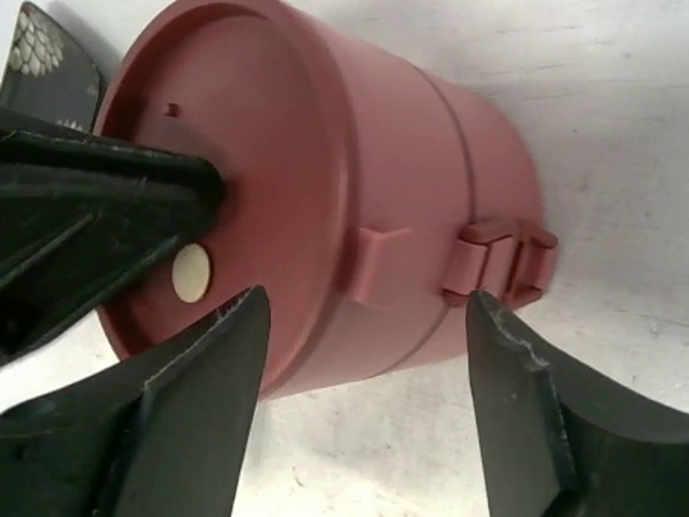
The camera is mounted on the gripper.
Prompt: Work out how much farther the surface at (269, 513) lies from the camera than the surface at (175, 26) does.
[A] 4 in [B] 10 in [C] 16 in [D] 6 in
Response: [D]

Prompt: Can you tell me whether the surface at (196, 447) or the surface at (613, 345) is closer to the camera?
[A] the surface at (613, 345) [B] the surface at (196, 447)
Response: [B]

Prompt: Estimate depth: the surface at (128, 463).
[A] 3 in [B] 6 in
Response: [A]

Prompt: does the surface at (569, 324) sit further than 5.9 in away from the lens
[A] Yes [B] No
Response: [A]

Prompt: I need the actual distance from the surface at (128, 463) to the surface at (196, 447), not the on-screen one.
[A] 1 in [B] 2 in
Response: [A]

